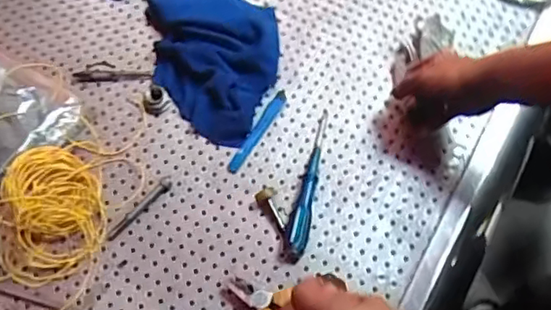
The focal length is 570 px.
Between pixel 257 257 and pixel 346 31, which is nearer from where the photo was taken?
pixel 257 257

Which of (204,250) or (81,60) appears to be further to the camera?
(81,60)

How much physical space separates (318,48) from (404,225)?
28.9 cm

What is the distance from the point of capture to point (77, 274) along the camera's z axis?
0.673 m

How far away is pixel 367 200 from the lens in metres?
0.712

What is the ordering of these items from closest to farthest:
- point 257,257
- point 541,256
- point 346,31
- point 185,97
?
point 257,257 → point 185,97 → point 346,31 → point 541,256

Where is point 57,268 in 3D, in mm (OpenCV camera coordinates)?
(-256, 133, 673)

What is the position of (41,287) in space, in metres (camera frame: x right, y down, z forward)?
(-0.272, 0.155, 0.666)

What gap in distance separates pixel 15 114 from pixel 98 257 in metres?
0.219

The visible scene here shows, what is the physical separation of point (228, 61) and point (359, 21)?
0.226m

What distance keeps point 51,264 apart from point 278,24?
0.447 m

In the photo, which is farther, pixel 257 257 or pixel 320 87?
pixel 320 87

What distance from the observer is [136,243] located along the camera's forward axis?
0.696 meters

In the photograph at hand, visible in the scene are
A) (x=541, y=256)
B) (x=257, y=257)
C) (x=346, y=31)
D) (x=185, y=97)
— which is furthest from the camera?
(x=541, y=256)

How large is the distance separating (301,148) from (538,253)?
968 millimetres

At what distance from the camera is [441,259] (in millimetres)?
671

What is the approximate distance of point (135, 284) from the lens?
26.57 inches

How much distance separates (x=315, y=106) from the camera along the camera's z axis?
779 millimetres

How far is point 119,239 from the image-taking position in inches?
27.38

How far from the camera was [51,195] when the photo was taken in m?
0.664

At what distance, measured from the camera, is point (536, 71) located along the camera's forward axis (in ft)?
2.031

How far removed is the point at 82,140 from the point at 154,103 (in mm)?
103

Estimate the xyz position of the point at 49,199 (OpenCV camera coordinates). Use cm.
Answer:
(-26.1, 5.2, 66.2)
